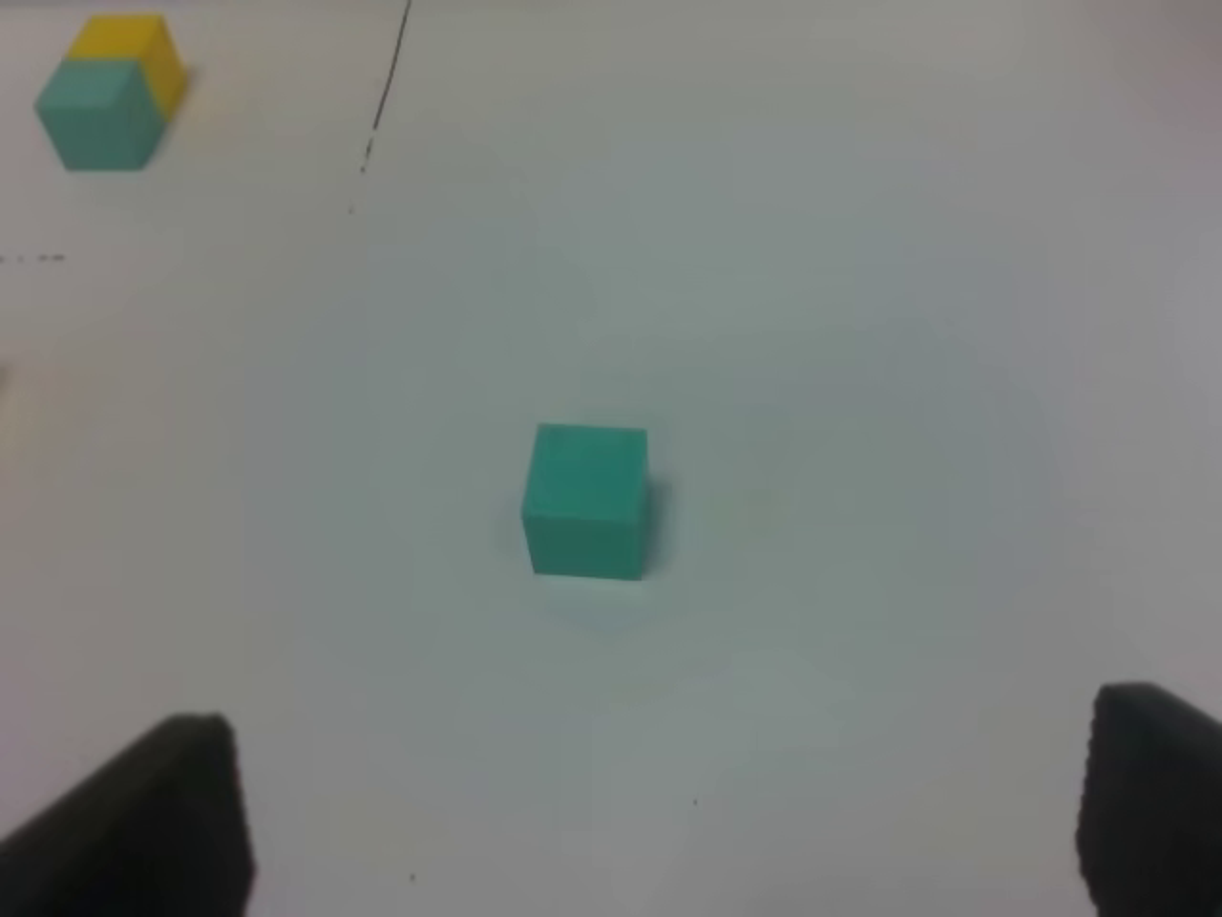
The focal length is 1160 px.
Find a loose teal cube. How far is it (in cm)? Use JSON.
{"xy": [587, 501], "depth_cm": 33.4}
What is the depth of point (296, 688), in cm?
33.8
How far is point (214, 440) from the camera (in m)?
0.398
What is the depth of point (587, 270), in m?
0.445
